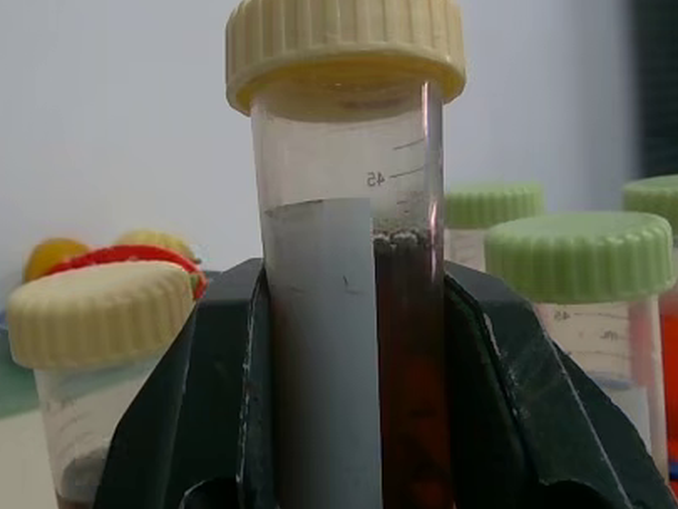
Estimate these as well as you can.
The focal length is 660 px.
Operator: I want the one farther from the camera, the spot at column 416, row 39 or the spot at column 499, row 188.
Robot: The spot at column 499, row 188
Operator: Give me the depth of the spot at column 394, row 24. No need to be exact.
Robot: 8 centimetres
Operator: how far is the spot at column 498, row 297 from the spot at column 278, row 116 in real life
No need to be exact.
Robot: 3 centimetres
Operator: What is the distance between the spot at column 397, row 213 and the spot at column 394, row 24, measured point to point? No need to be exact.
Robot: 2 centimetres
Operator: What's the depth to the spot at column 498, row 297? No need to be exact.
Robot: 8 centimetres
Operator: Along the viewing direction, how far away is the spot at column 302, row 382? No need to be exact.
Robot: 8 centimetres
